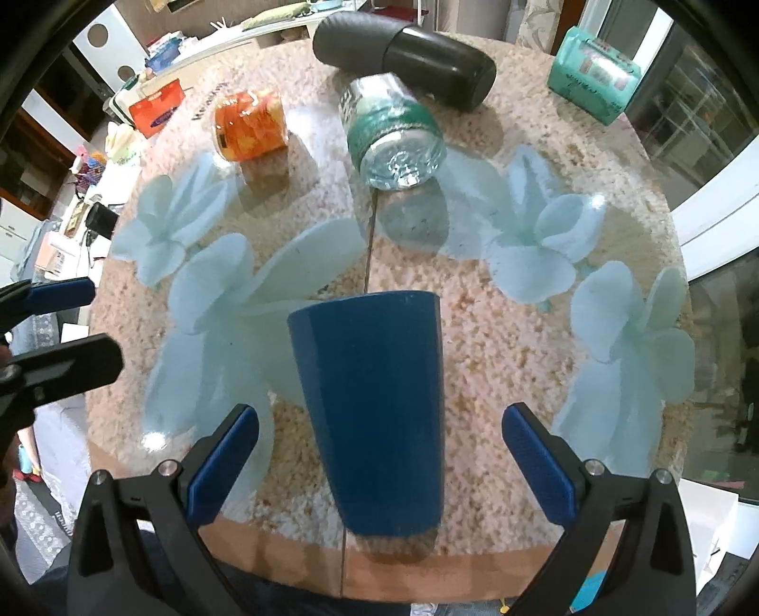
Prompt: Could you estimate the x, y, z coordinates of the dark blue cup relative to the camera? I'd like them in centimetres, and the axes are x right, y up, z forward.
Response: (-0.3, -3.4, 11.2)

